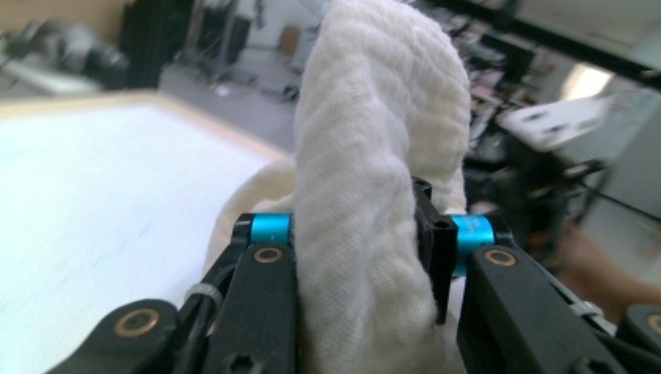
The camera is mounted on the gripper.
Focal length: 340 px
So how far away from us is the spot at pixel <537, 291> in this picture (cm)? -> Its depth is about 6.2 centimetres.
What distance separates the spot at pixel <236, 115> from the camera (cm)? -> Roughly 251.3 centimetres.
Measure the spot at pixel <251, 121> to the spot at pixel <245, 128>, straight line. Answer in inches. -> Around 6.7 inches, point to point.
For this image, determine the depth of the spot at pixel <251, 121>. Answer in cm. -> About 252.5 centimetres.
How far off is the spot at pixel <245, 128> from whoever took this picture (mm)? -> Its depth is about 2372 millimetres.
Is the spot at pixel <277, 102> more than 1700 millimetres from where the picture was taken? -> yes
